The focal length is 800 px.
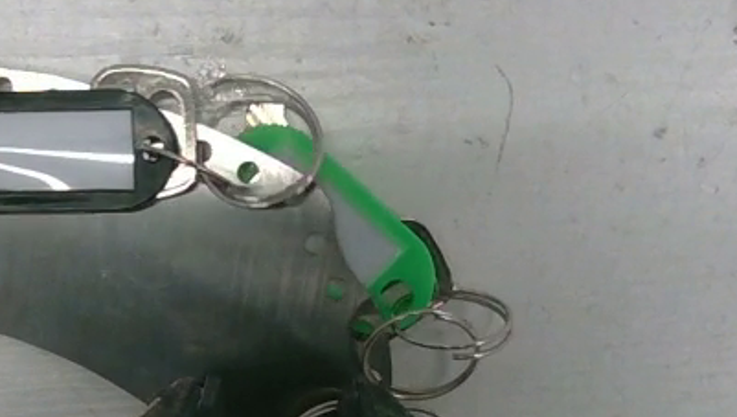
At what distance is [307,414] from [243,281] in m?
0.03

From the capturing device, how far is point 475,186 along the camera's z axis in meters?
0.16

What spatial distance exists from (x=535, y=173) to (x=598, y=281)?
0.03 meters

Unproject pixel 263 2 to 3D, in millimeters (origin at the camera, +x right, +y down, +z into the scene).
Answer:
(-20, -38, 153)

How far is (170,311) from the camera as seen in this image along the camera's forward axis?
0.15 m

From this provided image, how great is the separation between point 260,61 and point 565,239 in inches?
2.71

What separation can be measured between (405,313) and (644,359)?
0.05 meters

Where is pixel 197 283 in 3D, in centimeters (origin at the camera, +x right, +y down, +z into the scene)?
(-3.3, 1.5, 15.2)

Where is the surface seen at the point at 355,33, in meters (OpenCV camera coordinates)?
(-0.003, -0.032, 0.155)

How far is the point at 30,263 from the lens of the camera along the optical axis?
14.8 cm

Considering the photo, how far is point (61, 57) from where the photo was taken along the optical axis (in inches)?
5.82

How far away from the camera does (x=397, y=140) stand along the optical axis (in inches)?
6.19

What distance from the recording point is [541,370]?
0.534 ft

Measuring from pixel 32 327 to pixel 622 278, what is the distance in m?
0.12

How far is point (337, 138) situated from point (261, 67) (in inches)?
0.77

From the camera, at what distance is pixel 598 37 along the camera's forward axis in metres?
0.16

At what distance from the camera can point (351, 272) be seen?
15.6cm

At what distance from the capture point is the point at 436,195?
15.9 centimetres
